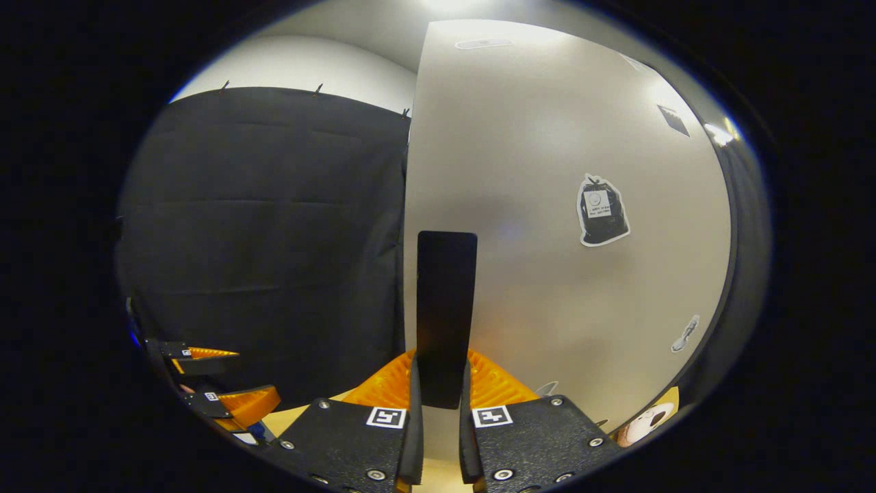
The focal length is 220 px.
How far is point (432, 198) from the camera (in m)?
0.146
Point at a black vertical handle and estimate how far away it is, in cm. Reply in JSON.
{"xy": [445, 248], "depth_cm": 11.1}
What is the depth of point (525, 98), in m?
0.121
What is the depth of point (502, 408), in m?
0.067
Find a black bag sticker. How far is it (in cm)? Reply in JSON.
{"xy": [600, 214], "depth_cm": 11.6}
